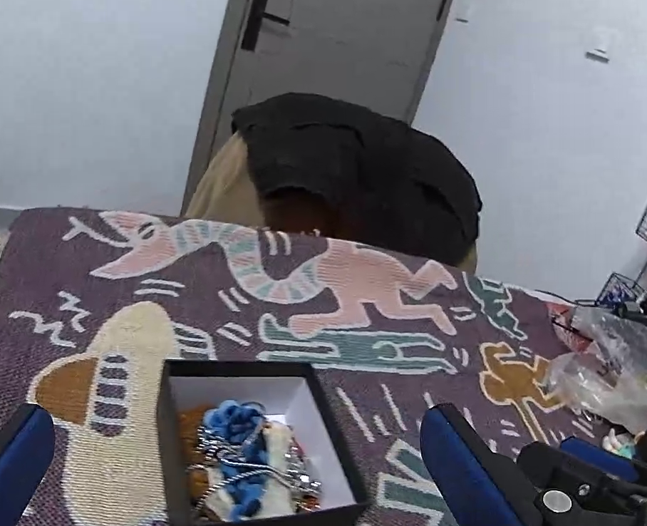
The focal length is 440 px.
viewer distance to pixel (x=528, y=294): 74.9 centimeters
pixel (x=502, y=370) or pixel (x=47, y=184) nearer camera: pixel (x=502, y=370)
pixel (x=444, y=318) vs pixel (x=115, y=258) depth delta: 13.9 centimeters
